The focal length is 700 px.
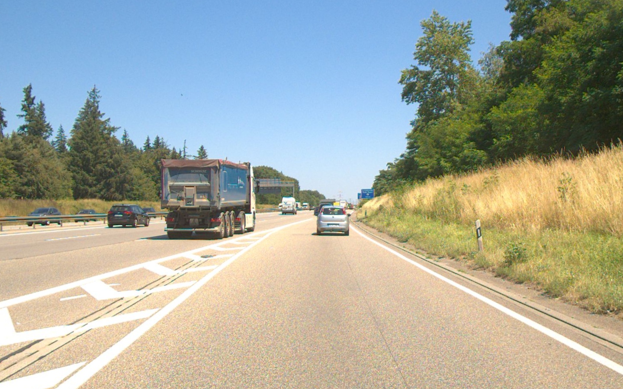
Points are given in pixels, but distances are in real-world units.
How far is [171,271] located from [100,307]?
202 inches

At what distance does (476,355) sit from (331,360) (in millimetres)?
1457

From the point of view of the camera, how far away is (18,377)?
604 centimetres

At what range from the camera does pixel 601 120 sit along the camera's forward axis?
29.1 meters

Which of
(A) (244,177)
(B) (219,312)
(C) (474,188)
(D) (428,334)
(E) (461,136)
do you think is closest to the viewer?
(D) (428,334)

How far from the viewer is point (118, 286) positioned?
1239 cm

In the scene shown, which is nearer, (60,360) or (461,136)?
(60,360)

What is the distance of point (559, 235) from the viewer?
52.2 ft

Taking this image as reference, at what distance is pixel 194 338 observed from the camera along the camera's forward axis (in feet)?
25.3

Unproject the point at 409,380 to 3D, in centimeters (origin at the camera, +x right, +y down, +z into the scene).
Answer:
(85, 153, 601)

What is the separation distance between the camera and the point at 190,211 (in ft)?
97.1

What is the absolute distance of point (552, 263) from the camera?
537 inches

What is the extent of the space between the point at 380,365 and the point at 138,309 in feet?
14.8

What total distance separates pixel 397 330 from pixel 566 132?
27.4 m

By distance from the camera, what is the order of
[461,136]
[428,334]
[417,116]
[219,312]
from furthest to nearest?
[417,116] > [461,136] > [219,312] > [428,334]

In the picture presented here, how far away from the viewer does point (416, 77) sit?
64.8 m

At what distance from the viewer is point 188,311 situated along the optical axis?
9.68m

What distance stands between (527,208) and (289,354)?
555 inches

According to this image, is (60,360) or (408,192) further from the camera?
(408,192)

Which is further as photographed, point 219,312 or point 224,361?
point 219,312

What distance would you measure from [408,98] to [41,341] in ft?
202

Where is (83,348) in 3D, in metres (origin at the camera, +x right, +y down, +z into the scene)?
(-2.33, 1.50, 7.22)

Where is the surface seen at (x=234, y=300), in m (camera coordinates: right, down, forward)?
(-1.18, 1.54, 10.71)
